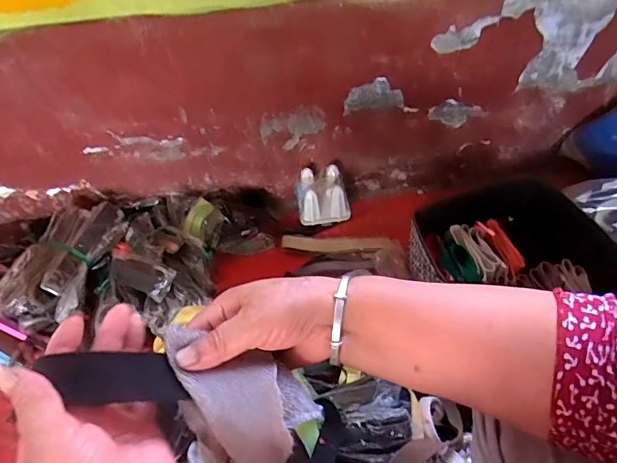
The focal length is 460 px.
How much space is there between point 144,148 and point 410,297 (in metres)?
0.89

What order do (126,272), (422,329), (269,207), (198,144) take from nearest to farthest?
(422,329) → (126,272) → (198,144) → (269,207)

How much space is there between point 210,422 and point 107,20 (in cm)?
83.3

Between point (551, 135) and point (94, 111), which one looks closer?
point (94, 111)

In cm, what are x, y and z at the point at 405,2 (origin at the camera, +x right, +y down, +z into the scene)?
(19.2, -45.3, 90.8)

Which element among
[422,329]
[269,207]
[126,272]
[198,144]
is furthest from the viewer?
[269,207]

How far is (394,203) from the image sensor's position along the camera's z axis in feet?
3.92

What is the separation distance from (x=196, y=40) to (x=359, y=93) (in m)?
0.36

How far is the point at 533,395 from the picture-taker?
296mm

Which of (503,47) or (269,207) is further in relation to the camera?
(269,207)

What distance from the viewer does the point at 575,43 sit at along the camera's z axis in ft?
3.21

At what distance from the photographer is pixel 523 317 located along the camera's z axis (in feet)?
1.01

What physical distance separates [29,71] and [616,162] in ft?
4.36

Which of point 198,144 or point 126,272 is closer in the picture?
point 126,272

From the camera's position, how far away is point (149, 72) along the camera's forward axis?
0.93 metres

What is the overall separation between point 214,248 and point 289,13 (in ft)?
1.72

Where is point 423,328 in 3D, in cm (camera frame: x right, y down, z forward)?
(7.9, 6.7, 31.0)

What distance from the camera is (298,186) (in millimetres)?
1169

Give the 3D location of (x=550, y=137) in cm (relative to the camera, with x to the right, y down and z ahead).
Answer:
(61.4, -23.7, 114.8)

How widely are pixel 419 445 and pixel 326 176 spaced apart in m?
0.66

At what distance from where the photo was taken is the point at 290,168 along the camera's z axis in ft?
3.78

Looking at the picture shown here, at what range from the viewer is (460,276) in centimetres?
91.6

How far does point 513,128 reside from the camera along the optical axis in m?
1.14
